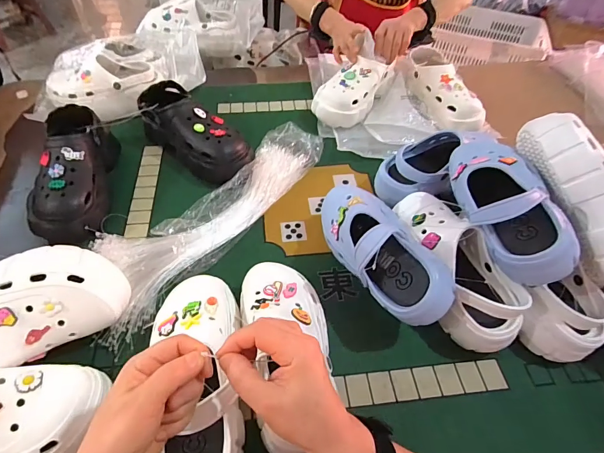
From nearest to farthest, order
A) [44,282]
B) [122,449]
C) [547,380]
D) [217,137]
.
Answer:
[122,449] < [44,282] < [547,380] < [217,137]

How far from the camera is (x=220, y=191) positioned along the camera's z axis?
641mm

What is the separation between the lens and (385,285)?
19.14 inches

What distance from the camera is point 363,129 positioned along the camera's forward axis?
80.7 cm

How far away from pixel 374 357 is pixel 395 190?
0.286 m

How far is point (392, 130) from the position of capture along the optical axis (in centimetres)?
76.9

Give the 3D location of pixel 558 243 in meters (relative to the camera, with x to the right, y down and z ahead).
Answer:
(0.299, 0.020, 0.424)

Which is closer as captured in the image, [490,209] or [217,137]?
[490,209]

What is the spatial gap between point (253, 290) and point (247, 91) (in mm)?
614

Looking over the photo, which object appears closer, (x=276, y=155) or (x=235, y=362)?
(x=235, y=362)

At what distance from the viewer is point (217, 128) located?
2.257 ft

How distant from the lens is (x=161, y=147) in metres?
0.774

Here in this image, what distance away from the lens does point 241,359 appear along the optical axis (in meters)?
0.292

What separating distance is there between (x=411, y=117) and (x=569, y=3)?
1868mm

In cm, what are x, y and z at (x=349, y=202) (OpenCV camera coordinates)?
(7.0, -3.5, 53.6)

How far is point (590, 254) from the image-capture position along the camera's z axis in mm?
477

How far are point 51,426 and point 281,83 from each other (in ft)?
2.848

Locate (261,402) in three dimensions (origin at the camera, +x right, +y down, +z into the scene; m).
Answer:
(-0.031, 0.134, 0.278)

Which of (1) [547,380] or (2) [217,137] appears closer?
(1) [547,380]

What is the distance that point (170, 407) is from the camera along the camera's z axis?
11.33 inches

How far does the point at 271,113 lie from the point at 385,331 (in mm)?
572

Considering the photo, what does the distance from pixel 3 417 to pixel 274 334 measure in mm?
314

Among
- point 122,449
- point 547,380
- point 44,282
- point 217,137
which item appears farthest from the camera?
point 217,137
